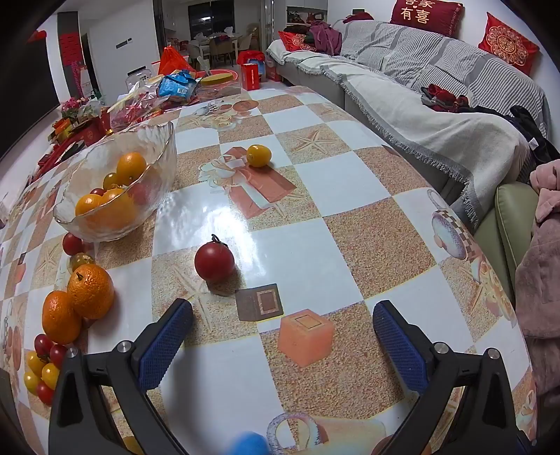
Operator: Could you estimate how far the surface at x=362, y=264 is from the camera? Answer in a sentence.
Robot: The camera sees the surface at x=362, y=264 at a depth of 12.6 centimeters.
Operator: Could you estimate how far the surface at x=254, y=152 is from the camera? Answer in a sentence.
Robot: The camera sees the surface at x=254, y=152 at a depth of 17.7 centimeters.
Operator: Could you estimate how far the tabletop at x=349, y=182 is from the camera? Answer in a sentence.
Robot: The camera sees the tabletop at x=349, y=182 at a depth of 16.8 centimeters.
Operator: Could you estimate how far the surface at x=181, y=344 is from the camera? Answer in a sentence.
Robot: The camera sees the surface at x=181, y=344 at a depth of 8.9 centimeters.
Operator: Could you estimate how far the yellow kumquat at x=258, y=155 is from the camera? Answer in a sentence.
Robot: The camera sees the yellow kumquat at x=258, y=155 at a depth of 17.8 centimeters.
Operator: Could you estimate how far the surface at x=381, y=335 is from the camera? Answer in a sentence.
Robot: The camera sees the surface at x=381, y=335 at a depth of 9.3 centimeters.
